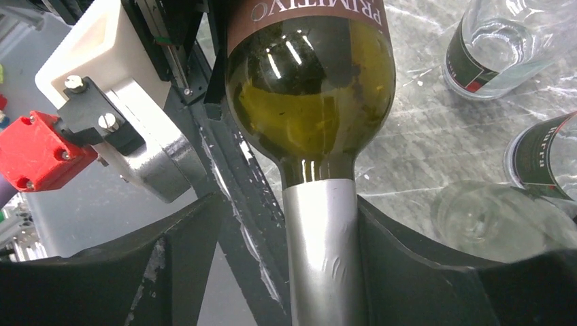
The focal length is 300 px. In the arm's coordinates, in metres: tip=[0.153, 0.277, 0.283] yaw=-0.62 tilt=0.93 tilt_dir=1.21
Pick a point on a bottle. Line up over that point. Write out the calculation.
Bottle: at (311, 67)
Spot straight below the gripper: (355, 178)
Error right in the picture ≈ 0.027 m, ignoring height (the point only appears left of the landing spot because of the viewpoint)
Error up in the picture ≈ 0.050 m
Picture right, in the arm's axes = (cos(yaw), sin(yaw)) = (cos(-0.62), sin(-0.62)) = (0.814, -0.581)
Picture up, in the arm's axes = (-sin(yaw), cos(yaw)) = (0.581, 0.814)
Move = error right * picture right + error up * picture up = 0.027 * (0.814, -0.581) + 0.050 * (0.581, 0.814) = (0.051, 0.025) m
New position = tip + move = (0.153, 0.277) + (0.051, 0.025) = (0.204, 0.302) m
Length of the move = sqrt(0.051^2 + 0.025^2) = 0.057 m
Lined up to begin with (within 0.02 m)? 0.057 >= 0.02, so no
